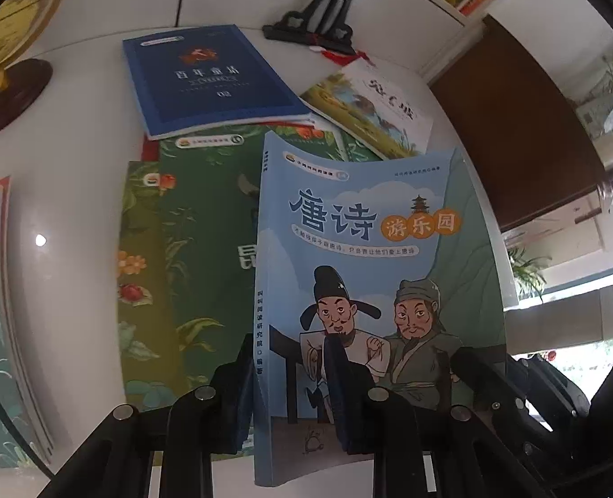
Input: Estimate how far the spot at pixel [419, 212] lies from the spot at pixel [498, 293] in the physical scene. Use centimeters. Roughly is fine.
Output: 8 centimeters.
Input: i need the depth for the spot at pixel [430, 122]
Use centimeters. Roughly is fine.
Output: 39 centimeters.
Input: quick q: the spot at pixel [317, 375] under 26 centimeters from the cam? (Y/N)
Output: Y.
